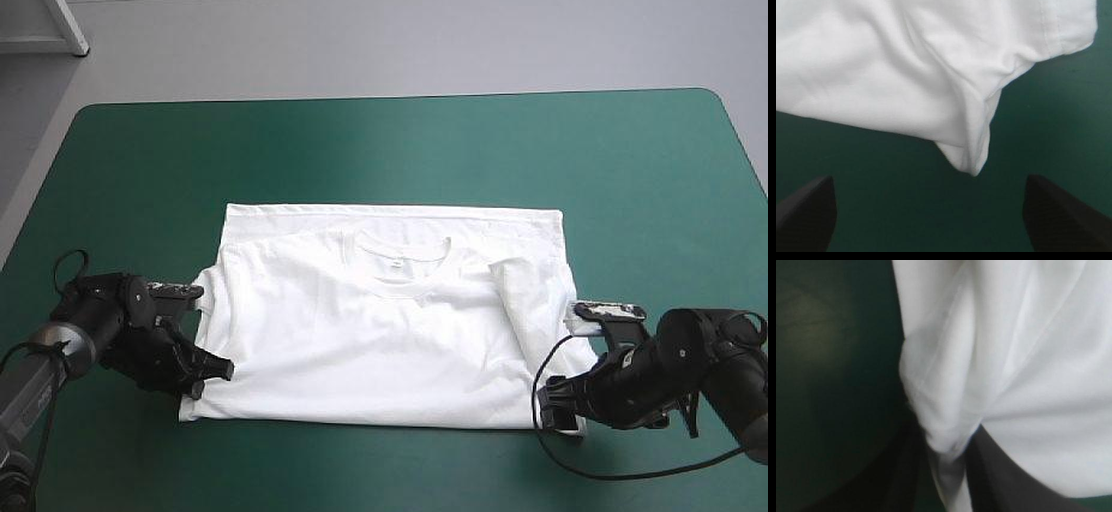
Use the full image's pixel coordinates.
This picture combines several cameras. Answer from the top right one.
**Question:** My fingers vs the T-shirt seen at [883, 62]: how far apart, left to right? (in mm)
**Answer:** Left by 25 millimeters.

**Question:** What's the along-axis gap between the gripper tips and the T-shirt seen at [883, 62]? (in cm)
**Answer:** 6.6 centimeters.

